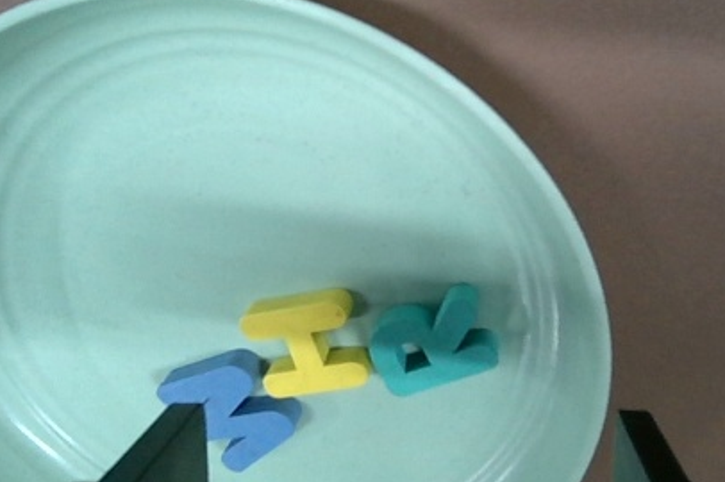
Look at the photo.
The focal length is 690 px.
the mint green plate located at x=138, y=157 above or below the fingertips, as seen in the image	Above.
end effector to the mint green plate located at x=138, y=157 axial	3 centimetres.
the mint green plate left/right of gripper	Left.
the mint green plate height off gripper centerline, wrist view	7 centimetres up.
